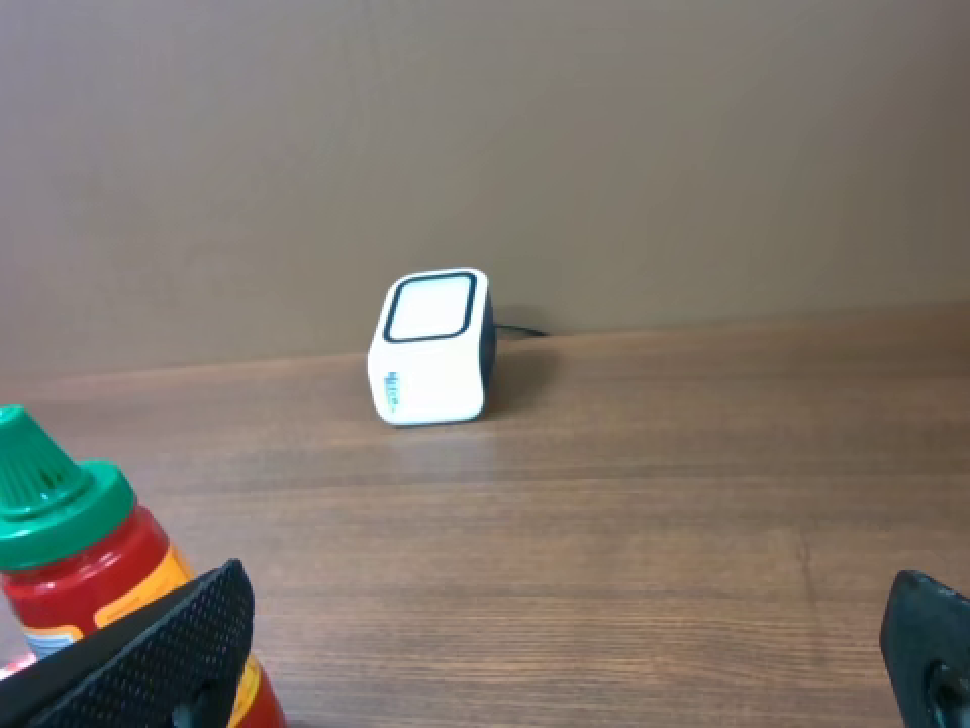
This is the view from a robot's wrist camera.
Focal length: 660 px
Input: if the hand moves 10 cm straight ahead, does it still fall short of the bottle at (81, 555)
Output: No
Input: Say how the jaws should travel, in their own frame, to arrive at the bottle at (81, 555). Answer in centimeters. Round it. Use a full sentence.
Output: Shift 14 cm to the left, 6 cm down and 8 cm forward.
